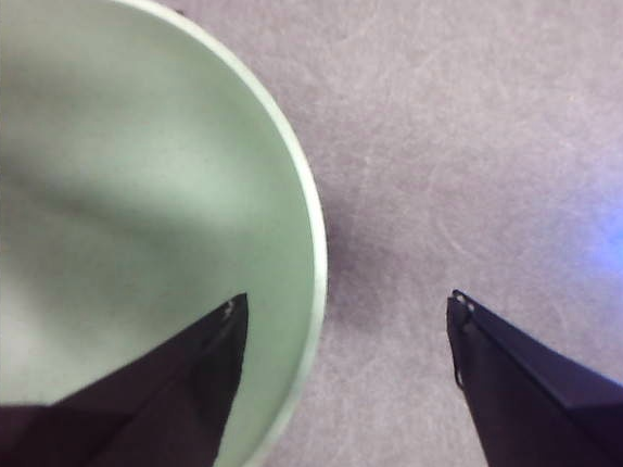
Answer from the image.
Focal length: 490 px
In the gripper's forward direction, the gap from the tips to the green bowl at (125, 188) measures 0.080 m.
Measured left/right from the fingertips, the green bowl at (125, 188) sits 0.092 m left.
